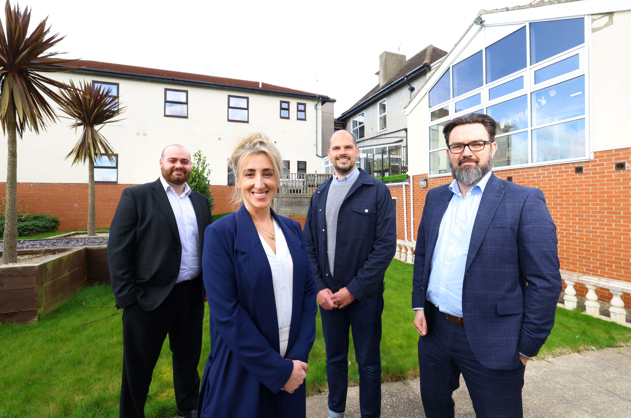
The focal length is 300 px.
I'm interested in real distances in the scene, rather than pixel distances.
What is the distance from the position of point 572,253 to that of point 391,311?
4.25 metres

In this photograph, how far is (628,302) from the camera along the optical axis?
5.19 metres

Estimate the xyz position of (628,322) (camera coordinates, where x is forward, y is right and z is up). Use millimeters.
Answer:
(4520, 4750, -1725)

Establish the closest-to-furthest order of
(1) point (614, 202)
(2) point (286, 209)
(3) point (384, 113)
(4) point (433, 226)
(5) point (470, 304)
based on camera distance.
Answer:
1. (5) point (470, 304)
2. (4) point (433, 226)
3. (1) point (614, 202)
4. (2) point (286, 209)
5. (3) point (384, 113)

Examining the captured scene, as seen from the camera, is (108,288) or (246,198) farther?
(108,288)

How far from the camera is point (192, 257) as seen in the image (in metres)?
2.59

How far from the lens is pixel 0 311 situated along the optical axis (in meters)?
3.88

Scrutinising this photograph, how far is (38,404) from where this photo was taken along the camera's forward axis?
2490 millimetres

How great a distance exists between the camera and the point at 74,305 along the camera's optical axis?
4734mm

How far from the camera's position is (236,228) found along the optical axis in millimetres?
1580

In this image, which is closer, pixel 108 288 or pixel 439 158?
pixel 108 288

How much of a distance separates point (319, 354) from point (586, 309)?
4538 millimetres

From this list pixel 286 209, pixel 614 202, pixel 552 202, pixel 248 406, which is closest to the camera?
pixel 248 406

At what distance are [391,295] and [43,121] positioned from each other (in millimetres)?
6659

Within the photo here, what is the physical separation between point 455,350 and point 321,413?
1.38 meters

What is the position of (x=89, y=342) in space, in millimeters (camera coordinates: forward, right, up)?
(3646, -2770, -1639)

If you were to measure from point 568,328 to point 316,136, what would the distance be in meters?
16.2

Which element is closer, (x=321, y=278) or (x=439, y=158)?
(x=321, y=278)

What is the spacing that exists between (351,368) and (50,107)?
6.29m

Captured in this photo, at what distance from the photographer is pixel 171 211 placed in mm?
2514

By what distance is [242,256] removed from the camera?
1.50 metres

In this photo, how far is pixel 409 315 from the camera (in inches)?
183

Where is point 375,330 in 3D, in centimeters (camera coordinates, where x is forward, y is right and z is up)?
(241, 49, -98)
